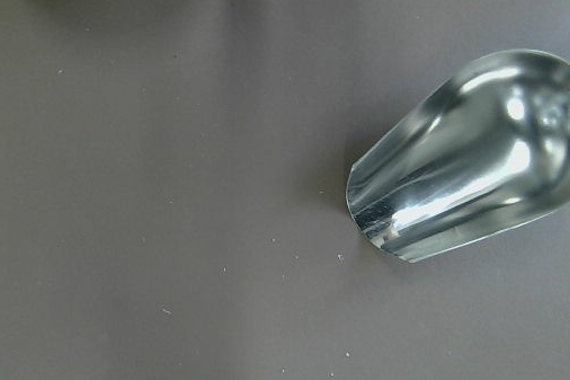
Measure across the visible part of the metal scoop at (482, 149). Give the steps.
Real size ≈ 9.7 cm
Opposite edges: (454, 77), (514, 227)
Size in the image = sqrt((514 - 454)^2 + (227 - 77)^2) = 162 px
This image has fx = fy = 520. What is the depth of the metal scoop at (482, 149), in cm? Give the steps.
Distance from the camera = focal length * real size / size in the image = 520 * 9.7 / 162 = 31.1 cm
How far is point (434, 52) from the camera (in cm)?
33.9
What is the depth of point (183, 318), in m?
0.341
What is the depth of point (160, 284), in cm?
34.3
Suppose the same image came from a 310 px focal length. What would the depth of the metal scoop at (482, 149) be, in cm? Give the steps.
Distance from the camera = focal length * real size / size in the image = 310 * 9.7 / 162 = 18.6 cm
